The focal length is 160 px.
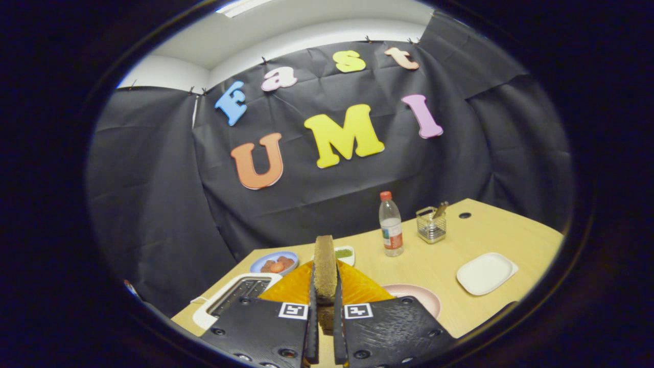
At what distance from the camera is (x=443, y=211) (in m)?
0.402

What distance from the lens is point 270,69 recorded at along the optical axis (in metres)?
0.777

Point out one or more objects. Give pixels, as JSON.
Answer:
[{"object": "toaster", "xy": [236, 296]}, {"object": "upright bread slice", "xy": [325, 266]}, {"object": "orange plate", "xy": [357, 289]}]

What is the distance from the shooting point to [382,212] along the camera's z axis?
0.449 metres

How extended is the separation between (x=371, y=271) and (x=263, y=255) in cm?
53.8

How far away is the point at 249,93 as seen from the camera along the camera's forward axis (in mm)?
798

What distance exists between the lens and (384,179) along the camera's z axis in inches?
31.60

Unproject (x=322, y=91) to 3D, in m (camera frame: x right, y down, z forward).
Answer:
(-0.052, -0.617, 0.785)

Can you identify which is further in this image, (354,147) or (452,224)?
(354,147)

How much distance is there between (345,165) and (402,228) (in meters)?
0.439

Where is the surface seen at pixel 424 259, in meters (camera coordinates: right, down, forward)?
(0.268, 0.242, 0.371)

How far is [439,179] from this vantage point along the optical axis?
0.782m

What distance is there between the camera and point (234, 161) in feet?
2.766

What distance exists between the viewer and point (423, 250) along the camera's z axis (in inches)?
16.53

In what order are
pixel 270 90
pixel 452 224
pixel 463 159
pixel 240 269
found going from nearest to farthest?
pixel 452 224 → pixel 240 269 → pixel 463 159 → pixel 270 90

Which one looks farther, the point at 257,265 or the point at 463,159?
the point at 463,159

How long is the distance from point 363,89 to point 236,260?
1.426 metres

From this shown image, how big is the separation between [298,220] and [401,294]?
66.6 centimetres
